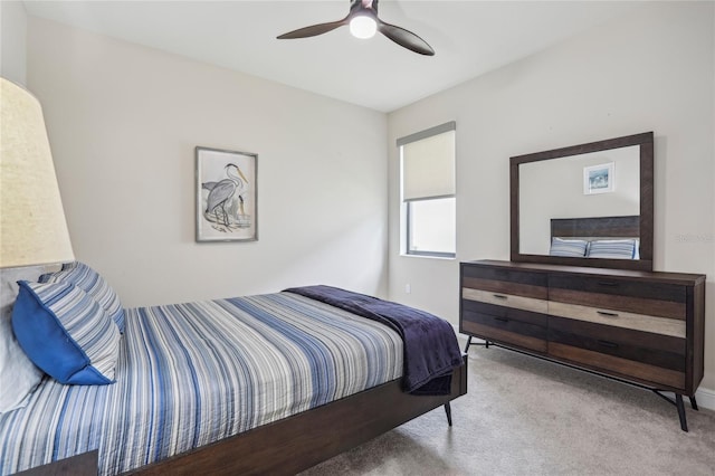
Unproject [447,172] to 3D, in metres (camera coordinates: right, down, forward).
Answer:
(1.05, -0.76, 3.93)

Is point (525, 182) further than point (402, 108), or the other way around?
point (402, 108)

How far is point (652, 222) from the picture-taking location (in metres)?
2.42

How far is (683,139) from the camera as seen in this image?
2.32 meters

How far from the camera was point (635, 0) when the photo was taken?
240 cm

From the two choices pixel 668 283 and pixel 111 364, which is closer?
pixel 111 364

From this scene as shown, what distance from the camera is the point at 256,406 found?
127 cm

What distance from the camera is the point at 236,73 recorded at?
342cm

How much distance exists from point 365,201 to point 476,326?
2155mm

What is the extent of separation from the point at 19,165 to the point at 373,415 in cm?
154

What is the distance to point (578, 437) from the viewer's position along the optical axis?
1.90 m

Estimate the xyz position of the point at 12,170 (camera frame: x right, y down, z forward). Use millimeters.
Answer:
(-579, -114, 567)

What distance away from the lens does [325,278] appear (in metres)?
4.12

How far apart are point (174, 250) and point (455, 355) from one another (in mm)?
2609

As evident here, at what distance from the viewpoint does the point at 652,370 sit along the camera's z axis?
6.73 feet

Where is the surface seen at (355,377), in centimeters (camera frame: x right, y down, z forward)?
(-1, 63, 154)

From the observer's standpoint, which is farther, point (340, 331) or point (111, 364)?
point (340, 331)

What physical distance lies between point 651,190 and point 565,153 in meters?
0.68

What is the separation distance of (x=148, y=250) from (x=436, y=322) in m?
2.57

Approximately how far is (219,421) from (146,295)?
2.28m

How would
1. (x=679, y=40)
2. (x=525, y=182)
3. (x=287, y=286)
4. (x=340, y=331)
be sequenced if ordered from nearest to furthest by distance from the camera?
(x=340, y=331) → (x=679, y=40) → (x=525, y=182) → (x=287, y=286)

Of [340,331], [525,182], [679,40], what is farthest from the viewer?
[525,182]

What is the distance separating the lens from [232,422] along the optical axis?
1.22m
